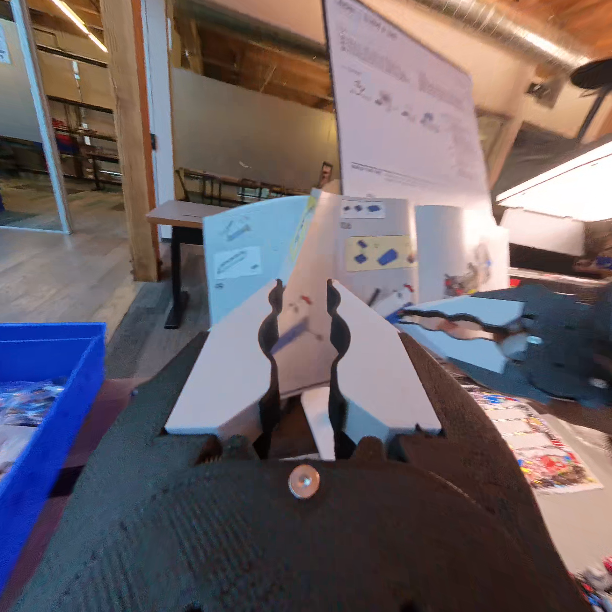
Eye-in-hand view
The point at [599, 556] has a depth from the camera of 317 mm.
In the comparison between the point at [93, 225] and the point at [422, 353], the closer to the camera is the point at [422, 353].
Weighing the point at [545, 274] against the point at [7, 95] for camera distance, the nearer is the point at [545, 274].
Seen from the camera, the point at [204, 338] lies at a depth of 92 mm.
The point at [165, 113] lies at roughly 2770 mm from the camera.
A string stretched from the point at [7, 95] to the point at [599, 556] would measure 4483 mm.
